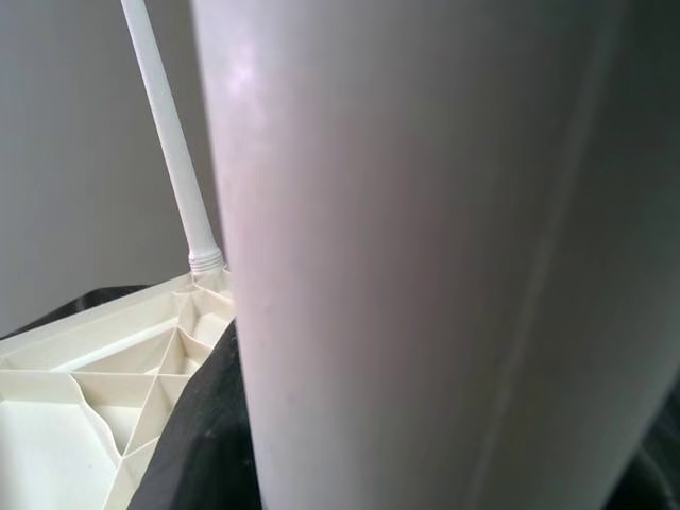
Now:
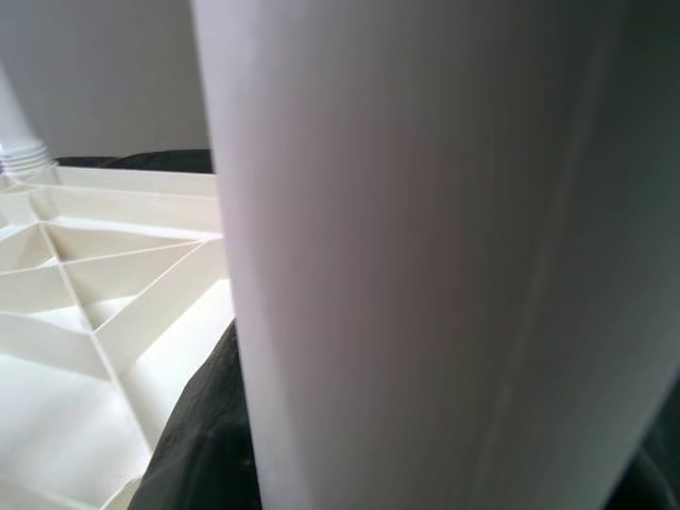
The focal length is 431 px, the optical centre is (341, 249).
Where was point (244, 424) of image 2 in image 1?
on the gripper
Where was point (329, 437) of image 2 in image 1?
out of view
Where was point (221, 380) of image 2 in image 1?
on the gripper
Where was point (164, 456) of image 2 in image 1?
on the gripper
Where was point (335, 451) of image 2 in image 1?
out of view
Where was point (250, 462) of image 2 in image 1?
on the gripper
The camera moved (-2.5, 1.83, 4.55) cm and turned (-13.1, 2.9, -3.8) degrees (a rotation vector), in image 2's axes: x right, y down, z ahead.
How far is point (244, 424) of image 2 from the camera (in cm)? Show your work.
Match in image 1: it moves with the camera, so can't triangulate
Estimated depth ≈ 5.9 cm
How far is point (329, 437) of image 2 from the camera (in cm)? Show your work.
Match in image 1: out of view, so can't triangulate
Estimated depth ≈ 6.0 cm
